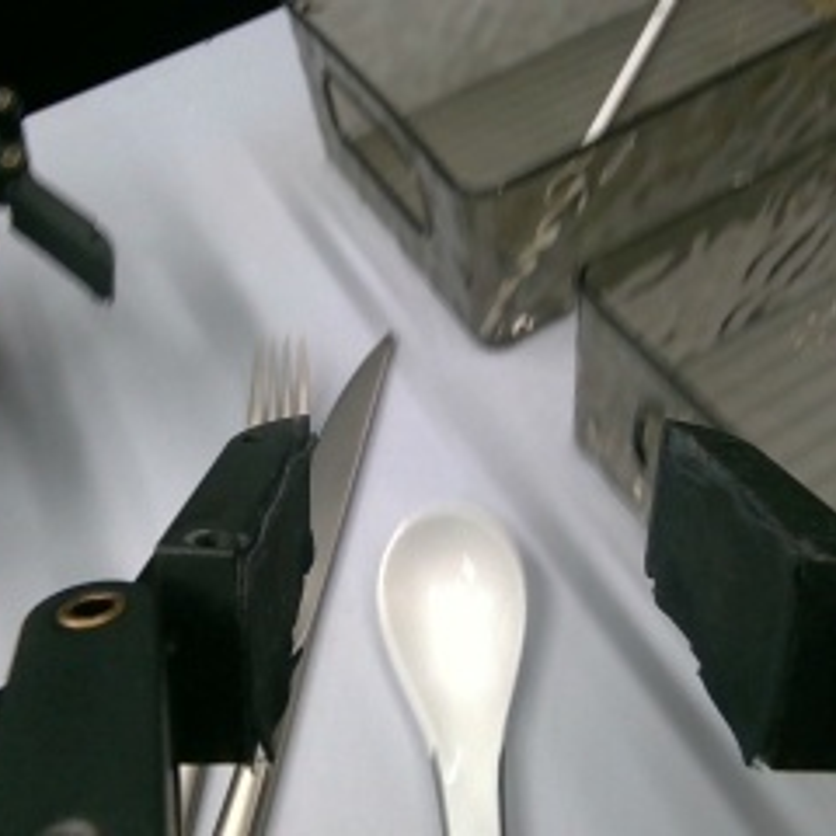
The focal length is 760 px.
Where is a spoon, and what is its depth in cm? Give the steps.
Location: (458, 639)
Edges: (395, 670), (517, 670)
Apparent size = 517 − 395 = 122 px
Physical size ≈ 3.4 cm
Distance = focal length × physical size ÷ apparent size = 760 × 3.4 ÷ 122 = 21.2 cm
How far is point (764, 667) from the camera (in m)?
0.07
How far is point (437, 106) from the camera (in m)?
0.37
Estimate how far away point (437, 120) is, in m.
0.36
